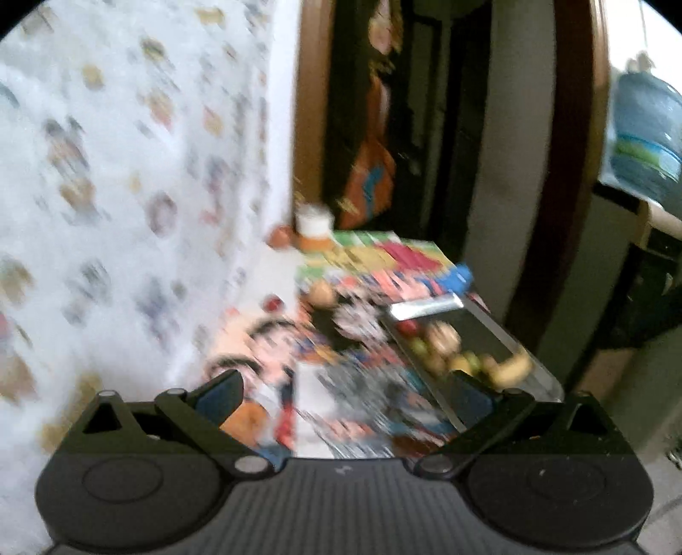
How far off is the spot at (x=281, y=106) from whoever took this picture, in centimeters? Around 66.7 centimeters.
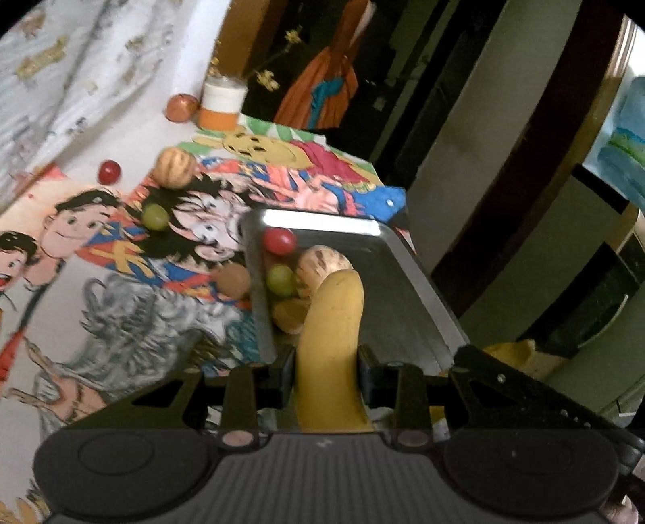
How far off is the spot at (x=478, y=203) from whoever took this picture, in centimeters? Around 95.8 centimeters.
